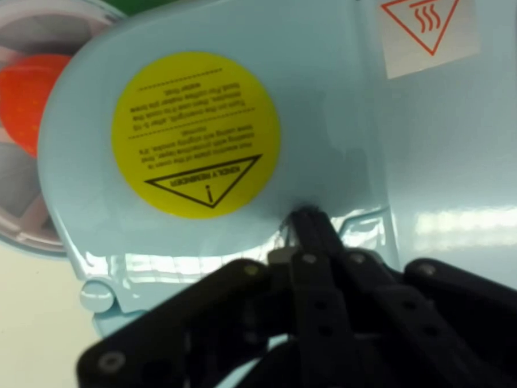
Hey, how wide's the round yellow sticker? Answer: Roughly 64 millimetres.
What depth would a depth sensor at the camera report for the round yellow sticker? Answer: Roughly 159 millimetres.
